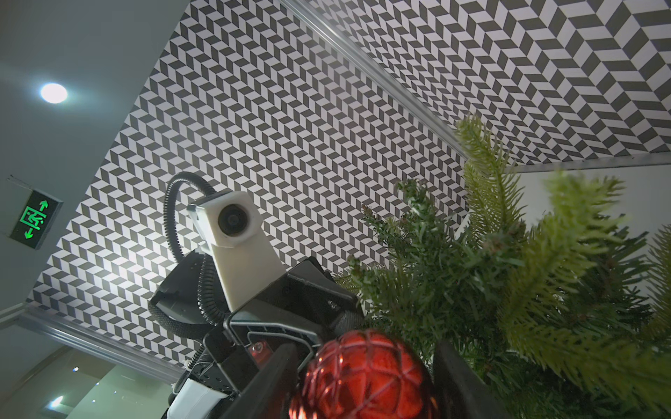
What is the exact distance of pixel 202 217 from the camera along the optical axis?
169mm

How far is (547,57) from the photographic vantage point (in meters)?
0.38

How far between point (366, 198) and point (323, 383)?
2.189ft

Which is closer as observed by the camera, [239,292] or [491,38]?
[239,292]

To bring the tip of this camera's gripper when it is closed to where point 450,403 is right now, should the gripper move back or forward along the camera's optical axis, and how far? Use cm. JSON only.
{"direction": "back", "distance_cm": 2.2}

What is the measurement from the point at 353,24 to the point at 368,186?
399 millimetres

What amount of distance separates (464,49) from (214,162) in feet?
2.12

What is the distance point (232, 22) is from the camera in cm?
60.0

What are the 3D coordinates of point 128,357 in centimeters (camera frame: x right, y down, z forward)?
(-61.7, 38.0, 66.9)

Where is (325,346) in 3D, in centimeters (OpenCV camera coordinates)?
(-0.6, 4.5, 8.6)

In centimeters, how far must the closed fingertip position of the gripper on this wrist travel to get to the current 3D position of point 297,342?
6.4

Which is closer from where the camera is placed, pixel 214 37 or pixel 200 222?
pixel 200 222

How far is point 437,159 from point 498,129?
181 mm

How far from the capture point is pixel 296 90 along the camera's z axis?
0.65 m

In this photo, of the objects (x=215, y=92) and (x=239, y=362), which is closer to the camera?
(x=239, y=362)

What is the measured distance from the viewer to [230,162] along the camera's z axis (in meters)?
0.65

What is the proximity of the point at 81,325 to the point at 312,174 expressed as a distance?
2.511 ft

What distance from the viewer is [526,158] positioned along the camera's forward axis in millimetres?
615

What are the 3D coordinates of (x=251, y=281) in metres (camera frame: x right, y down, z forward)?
(-0.073, 0.050, 0.186)

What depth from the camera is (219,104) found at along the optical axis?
0.63 meters

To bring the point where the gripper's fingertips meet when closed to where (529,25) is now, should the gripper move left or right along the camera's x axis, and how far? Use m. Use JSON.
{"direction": "right", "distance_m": 0.277}

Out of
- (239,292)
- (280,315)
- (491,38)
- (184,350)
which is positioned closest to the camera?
(280,315)

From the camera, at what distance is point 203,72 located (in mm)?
609

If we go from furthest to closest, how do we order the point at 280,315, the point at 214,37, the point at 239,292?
the point at 214,37 → the point at 239,292 → the point at 280,315

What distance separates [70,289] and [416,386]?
0.97 meters

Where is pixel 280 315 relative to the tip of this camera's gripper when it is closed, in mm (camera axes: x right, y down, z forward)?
(-47, 12, 61)

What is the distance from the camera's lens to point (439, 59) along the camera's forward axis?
52.6 centimetres
